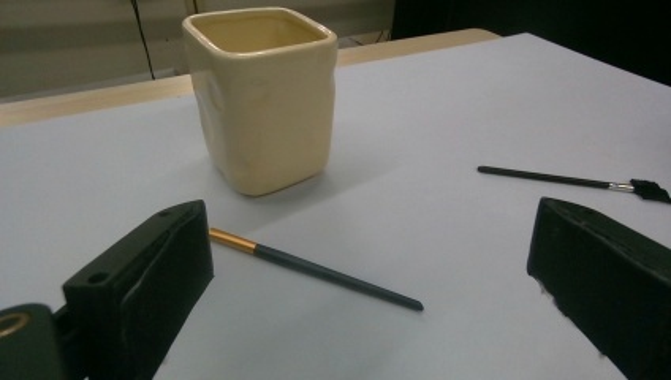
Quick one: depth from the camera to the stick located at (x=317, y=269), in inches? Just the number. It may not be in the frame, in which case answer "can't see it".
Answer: 8.4
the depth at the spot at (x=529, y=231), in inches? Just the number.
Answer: 10.0
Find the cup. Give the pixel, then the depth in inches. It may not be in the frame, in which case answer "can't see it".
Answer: (x=261, y=95), 8.0 inches
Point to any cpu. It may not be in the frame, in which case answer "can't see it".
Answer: can't see it
